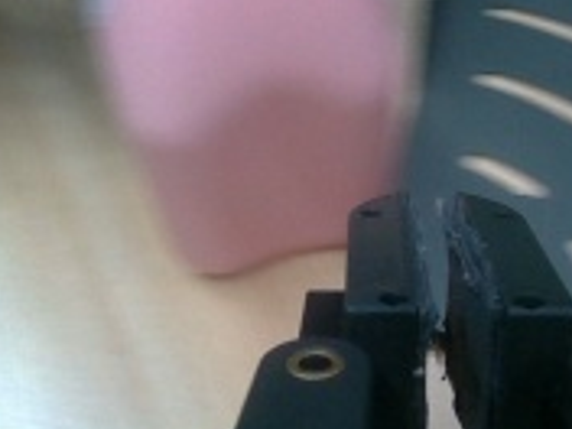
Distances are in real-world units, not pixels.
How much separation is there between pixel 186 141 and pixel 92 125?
0.10 meters

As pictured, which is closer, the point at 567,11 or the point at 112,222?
the point at 112,222

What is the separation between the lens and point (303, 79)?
0.15m

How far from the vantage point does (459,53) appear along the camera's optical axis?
0.26 meters

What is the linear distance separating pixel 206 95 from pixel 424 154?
0.323ft

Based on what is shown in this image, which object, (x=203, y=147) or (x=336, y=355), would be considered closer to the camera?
(x=336, y=355)

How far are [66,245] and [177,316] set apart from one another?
0.145 ft

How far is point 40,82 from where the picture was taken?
266mm

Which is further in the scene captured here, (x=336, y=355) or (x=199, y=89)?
(x=199, y=89)

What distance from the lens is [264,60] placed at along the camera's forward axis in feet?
0.49

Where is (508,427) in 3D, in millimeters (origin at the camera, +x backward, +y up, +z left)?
(-77, -24, -25)

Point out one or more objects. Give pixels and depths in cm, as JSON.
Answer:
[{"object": "pink bottle", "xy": [242, 79], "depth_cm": 15.1}]

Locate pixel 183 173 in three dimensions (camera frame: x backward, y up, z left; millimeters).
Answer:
(-169, 9, 23)

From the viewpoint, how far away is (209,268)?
20.1 centimetres

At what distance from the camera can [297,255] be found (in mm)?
209

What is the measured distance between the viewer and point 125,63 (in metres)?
0.16

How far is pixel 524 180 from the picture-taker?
8.68 inches

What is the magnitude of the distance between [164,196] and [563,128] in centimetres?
13.8
